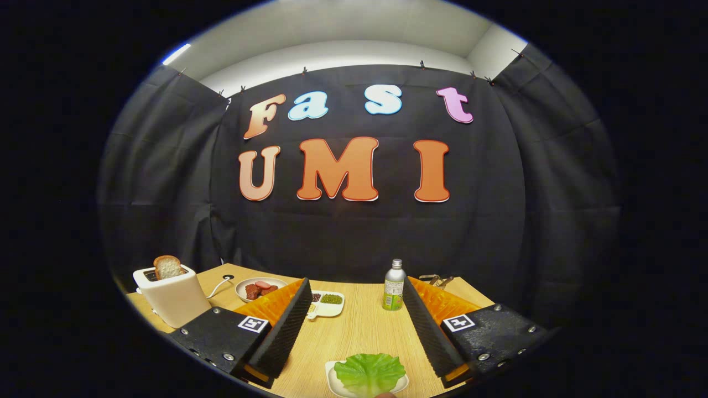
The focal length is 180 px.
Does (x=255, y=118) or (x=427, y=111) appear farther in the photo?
(x=255, y=118)

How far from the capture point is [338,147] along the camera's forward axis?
0.799 metres

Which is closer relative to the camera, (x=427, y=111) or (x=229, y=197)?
(x=427, y=111)

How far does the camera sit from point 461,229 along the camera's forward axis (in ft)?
2.381

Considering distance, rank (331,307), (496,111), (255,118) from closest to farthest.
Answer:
(331,307)
(496,111)
(255,118)

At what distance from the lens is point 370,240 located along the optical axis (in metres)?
0.772

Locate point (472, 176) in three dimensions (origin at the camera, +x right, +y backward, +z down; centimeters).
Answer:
(52.8, -72.0, -16.2)

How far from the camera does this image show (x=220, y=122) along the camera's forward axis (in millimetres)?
939

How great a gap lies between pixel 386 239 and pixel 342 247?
0.201m

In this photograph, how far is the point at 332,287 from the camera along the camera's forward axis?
0.601 metres

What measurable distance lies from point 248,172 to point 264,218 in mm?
325

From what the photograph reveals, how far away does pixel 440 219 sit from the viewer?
738 millimetres

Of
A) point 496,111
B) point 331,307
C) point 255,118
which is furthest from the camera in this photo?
point 255,118

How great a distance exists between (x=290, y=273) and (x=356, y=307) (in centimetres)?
52.0

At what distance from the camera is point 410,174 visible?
2.473 ft

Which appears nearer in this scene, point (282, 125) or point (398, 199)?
point (398, 199)

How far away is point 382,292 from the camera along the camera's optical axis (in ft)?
1.829

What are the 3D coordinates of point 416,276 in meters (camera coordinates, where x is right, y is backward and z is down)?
(0.261, -0.747, 0.371)

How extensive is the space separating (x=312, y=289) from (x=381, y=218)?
1.412ft

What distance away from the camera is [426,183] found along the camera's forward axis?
74.6 centimetres

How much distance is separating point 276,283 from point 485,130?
49.86 inches

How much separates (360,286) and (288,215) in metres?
0.502

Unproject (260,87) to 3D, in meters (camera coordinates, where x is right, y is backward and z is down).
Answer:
(-0.748, -0.924, -1.039)
